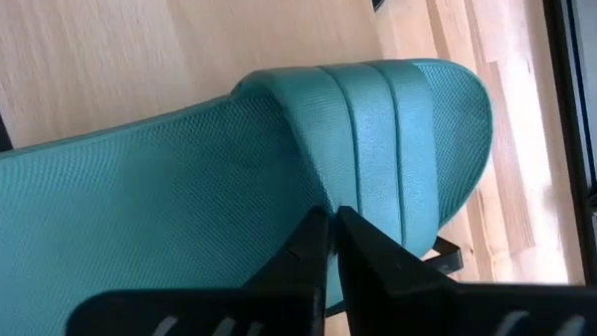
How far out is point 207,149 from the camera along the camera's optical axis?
138 mm

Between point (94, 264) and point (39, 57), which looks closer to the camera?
point (94, 264)

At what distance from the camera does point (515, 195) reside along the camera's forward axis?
15.01 inches

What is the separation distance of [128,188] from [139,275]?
0.039m

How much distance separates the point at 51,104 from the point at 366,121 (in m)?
0.157

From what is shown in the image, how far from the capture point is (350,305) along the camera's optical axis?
0.269 ft

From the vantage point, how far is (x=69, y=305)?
13.8 cm

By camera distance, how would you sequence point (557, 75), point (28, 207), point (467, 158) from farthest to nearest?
1. point (557, 75)
2. point (467, 158)
3. point (28, 207)

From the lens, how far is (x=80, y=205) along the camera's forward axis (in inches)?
5.14

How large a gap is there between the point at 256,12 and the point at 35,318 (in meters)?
0.174

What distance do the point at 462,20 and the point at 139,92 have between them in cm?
33.6

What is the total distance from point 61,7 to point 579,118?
19.52 inches

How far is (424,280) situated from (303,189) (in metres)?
0.086

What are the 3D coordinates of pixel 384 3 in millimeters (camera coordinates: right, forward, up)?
(89, 328, 169)

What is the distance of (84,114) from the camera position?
166 mm

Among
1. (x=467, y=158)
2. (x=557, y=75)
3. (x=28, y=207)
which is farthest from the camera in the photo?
(x=557, y=75)

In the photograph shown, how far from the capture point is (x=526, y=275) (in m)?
0.400

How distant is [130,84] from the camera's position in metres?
0.166

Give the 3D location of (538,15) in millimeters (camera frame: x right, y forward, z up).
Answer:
(273, 357, 173)

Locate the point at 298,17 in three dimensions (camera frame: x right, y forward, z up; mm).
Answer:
(0, 173, 81)

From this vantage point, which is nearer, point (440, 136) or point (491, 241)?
point (440, 136)

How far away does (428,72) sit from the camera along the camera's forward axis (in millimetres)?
143

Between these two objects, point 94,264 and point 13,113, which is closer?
point 94,264
